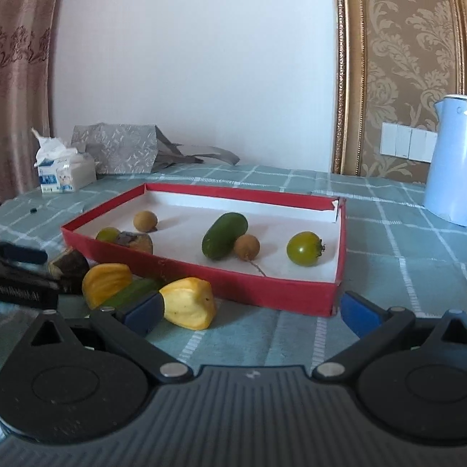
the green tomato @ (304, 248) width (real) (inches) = 1.3
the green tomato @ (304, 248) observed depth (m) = 0.252
